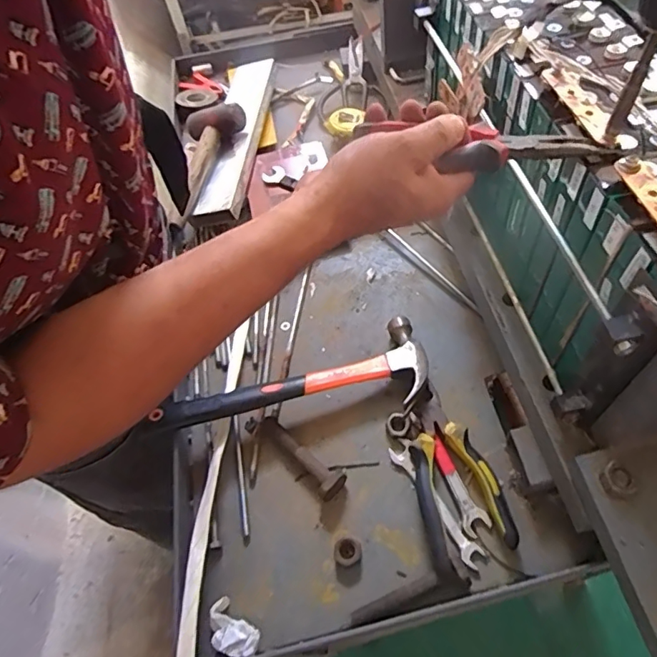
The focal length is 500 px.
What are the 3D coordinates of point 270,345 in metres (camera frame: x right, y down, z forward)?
(-0.072, 0.020, 0.663)

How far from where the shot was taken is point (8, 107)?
8.19 inches

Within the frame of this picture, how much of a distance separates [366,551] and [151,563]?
754 millimetres

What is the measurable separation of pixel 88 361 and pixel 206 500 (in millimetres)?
274

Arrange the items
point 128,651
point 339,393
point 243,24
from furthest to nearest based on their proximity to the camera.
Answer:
point 243,24 → point 128,651 → point 339,393

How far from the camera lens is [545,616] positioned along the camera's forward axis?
1036mm

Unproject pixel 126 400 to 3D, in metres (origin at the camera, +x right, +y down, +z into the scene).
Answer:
(-0.119, 0.042, 0.314)

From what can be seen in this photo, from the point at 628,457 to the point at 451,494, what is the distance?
0.602ft

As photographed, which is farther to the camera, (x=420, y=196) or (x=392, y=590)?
(x=392, y=590)

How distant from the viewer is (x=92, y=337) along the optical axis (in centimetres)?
30.8

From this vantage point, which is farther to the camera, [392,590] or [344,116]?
[344,116]

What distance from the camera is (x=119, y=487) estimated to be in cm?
62.8

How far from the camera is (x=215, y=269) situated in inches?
12.37

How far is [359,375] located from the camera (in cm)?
58.2

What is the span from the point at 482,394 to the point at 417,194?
1.091 ft

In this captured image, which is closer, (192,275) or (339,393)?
(192,275)

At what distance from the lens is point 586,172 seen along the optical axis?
0.362 meters

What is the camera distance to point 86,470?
574mm

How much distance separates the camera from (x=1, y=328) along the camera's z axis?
0.835 ft

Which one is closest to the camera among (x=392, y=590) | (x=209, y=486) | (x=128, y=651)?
(x=392, y=590)

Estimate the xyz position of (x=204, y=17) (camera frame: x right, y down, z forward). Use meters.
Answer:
(-0.548, -1.399, 2.218)

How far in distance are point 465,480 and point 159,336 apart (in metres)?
0.368

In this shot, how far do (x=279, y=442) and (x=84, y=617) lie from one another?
2.354 feet
